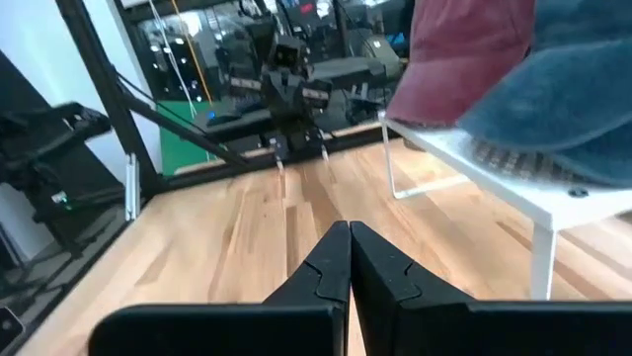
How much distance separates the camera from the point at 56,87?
7.710 ft

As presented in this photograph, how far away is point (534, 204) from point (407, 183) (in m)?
0.365

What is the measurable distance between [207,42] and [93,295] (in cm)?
351.2

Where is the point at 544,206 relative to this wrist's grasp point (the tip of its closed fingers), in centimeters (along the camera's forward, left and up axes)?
(7.2, -11.7, 0.2)

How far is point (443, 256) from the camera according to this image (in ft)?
1.192

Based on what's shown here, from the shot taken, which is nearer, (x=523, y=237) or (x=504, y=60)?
(x=504, y=60)

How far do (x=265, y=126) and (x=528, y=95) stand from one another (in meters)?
0.958

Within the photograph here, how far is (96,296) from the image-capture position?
43.4cm

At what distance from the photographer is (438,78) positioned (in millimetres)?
338

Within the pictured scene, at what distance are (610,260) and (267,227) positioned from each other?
421mm

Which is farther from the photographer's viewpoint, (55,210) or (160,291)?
(55,210)

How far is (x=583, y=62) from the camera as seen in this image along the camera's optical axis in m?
0.186

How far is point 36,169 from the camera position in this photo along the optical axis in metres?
0.710

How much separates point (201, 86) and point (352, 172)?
3388 mm

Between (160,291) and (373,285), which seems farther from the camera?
(160,291)

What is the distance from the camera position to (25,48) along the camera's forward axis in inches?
87.09

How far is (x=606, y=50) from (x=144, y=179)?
0.809m

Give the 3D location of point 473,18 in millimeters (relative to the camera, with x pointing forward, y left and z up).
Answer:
(318, -152, 160)

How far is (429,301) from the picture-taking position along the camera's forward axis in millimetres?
57

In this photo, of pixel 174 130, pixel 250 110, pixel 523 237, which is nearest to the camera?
pixel 523 237

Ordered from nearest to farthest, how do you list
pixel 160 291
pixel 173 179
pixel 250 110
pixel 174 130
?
pixel 160 291
pixel 174 130
pixel 173 179
pixel 250 110

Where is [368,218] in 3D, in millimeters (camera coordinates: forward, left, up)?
(471, -69, -59)

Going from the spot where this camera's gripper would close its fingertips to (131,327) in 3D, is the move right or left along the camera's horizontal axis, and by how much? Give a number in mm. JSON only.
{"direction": "left", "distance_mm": 32}

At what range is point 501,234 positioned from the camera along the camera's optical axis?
0.376 m

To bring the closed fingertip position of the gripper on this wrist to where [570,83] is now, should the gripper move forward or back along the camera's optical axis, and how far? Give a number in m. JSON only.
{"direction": "forward", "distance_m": 0.078}

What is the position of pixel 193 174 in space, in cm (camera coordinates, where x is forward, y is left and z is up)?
(80.3, 32.5, 0.9)

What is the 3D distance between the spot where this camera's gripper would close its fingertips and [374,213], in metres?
0.381
